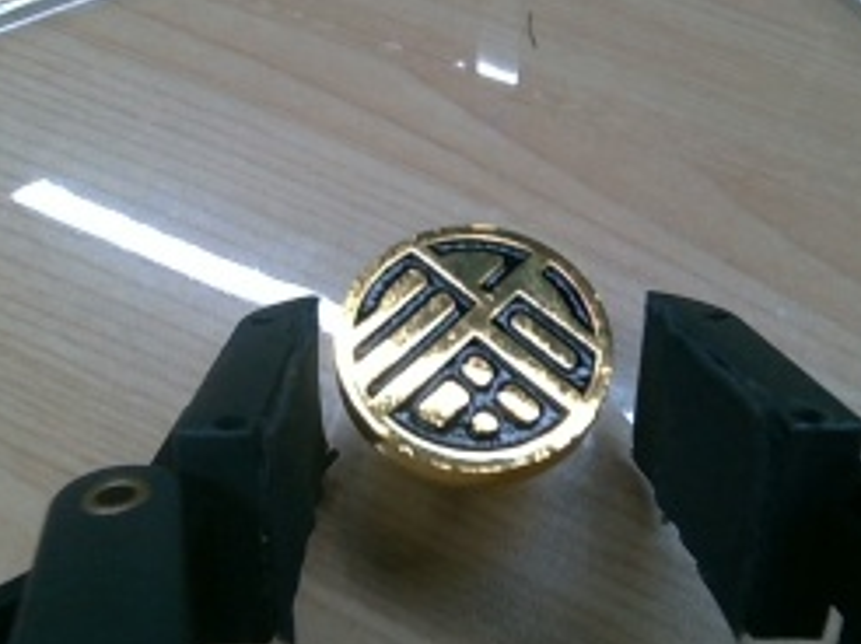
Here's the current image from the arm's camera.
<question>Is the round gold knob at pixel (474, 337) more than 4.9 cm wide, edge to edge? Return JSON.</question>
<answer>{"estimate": false}</answer>
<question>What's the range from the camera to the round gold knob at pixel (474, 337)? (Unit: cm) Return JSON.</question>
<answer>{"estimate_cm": 8.8}</answer>
